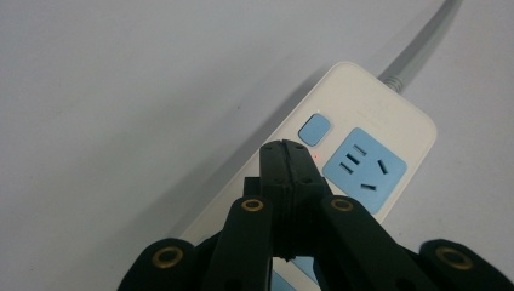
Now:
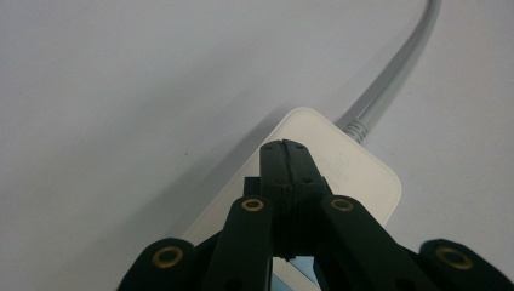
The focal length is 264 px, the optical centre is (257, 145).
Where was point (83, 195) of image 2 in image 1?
[150, 140]
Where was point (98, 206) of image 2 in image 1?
[163, 150]
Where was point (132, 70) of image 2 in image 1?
[189, 37]
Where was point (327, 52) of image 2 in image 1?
[363, 22]
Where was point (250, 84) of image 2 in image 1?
[293, 49]
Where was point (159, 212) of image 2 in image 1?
[215, 156]
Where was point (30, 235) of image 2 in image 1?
[109, 171]
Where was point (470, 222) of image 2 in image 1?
[502, 174]
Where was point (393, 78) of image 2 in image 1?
[425, 44]
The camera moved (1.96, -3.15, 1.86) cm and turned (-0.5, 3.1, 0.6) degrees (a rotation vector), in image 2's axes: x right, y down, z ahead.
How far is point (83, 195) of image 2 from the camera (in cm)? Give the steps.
Same point in image 1: (150, 140)
Lens distortion: small
With the camera's turn undone = (150, 140) rotated by (0.5, -3.1, -0.6) degrees = (133, 139)
Disparity in y = 139 − 195 = -56 px
Pixels from centre = 139 − 145 = -6 px
Depth = (focal length × move down − pixels from centre × move ahead) ÷ disparity = (264 × (-3.15) − (-6) × 1.86) ÷ (-56) = (-831.6 − (-11.16)) ÷ (-56) = -820.44 ÷ (-56) = 14.7 cm
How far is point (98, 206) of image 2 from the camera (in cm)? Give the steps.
Same point in image 1: (163, 150)
Lens distortion: small
With the camera's turn undone = (163, 150) rotated by (0.5, -3.1, -0.6) degrees = (147, 149)
Disparity in y = 149 − 206 = -57 px
Pixels from centre = 149 − 145 = 4 px
Depth = (focal length × move down − pixels from centre × move ahead) ÷ disparity = (264 × (-3.15) − 4 × 1.86) ÷ (-57) = (-831.6 − 7.44) ÷ (-57) = -839.04 ÷ (-57) = 14.7 cm
